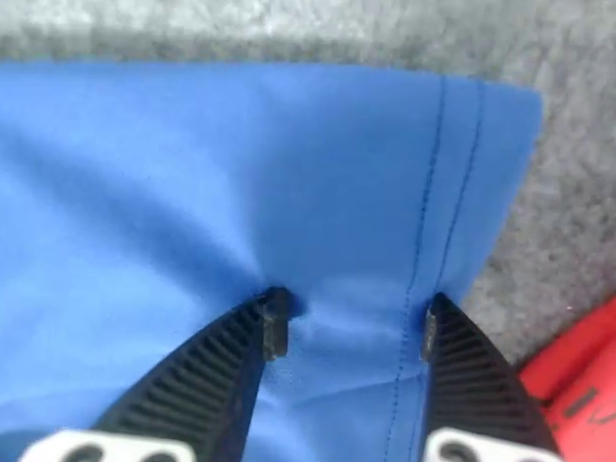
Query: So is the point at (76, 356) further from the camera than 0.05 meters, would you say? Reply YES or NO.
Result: YES
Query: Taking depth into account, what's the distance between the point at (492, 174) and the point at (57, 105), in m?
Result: 0.093 meters
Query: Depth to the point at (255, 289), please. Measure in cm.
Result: 11.5 centimeters
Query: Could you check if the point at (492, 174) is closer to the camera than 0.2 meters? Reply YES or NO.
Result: YES
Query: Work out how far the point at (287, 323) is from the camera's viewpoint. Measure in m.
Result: 0.115 meters
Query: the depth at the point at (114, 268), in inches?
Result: 4.3 inches
